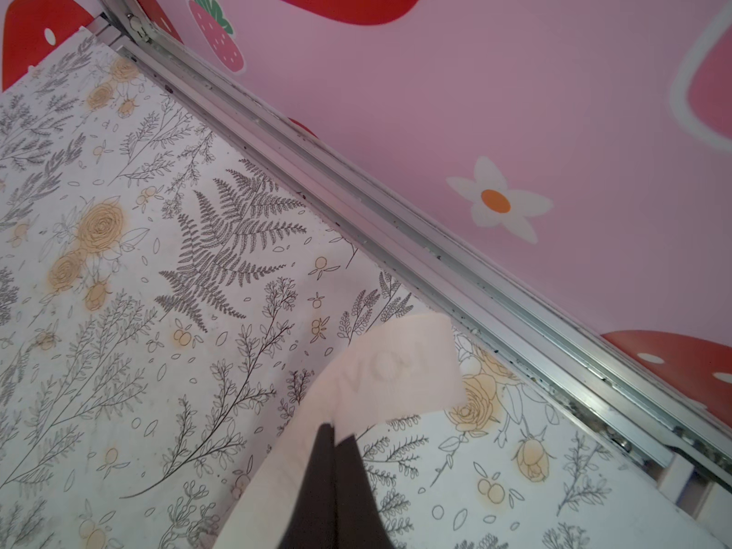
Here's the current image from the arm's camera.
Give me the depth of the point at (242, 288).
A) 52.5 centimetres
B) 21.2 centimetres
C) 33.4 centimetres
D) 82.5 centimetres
B
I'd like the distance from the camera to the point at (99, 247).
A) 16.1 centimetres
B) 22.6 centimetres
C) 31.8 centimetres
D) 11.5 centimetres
B
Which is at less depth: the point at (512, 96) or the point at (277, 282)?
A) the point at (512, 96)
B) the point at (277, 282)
A
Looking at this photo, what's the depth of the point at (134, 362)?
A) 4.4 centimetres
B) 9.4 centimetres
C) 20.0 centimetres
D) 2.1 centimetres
C
